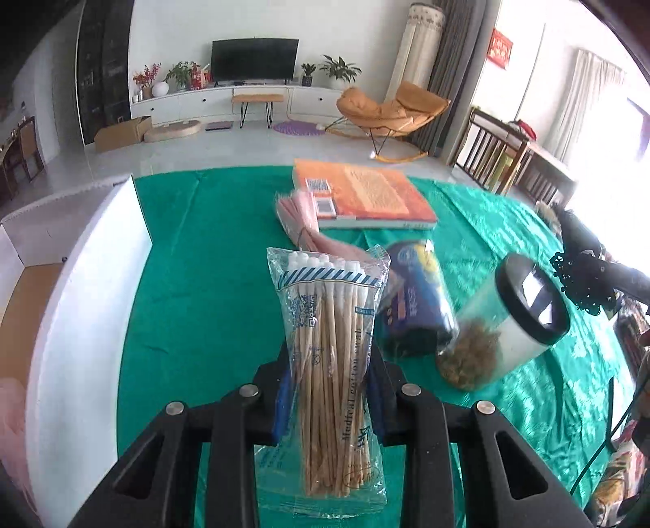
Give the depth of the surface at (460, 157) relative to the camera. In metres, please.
2.06
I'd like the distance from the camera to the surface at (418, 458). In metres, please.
0.05
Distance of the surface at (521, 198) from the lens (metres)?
2.17
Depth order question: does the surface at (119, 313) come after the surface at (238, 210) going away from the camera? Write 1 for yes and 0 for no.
0
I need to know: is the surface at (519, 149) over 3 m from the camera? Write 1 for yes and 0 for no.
0
